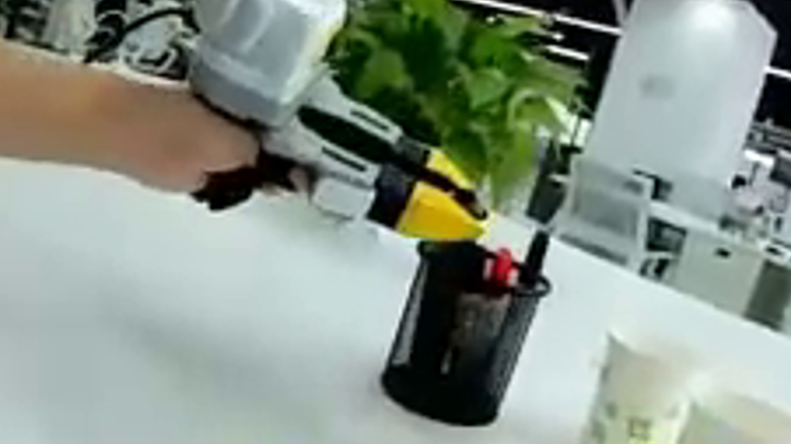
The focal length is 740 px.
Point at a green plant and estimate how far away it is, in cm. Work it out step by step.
Location: (467, 82)
Opposite edges: (366, 3), (550, 135)
Apparent size = √((550 - 366)² + (135 - 3)²) = 226 px
True size ≈ 28.3 cm
Depth = focal length × true size / apparent size = 740 × 28.3 / 226 = 92.7 cm
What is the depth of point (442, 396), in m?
0.435
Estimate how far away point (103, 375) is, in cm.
34.0
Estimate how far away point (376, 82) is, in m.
0.816
